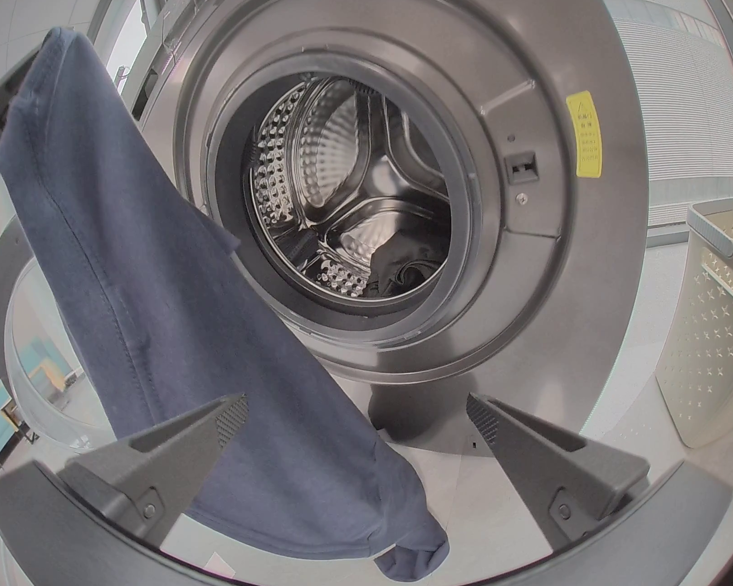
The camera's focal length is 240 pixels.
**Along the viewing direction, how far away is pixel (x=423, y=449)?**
412 mm.

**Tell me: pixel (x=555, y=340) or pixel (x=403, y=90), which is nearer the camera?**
Pixel (x=403, y=90).

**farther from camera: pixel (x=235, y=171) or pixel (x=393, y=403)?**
Pixel (x=393, y=403).

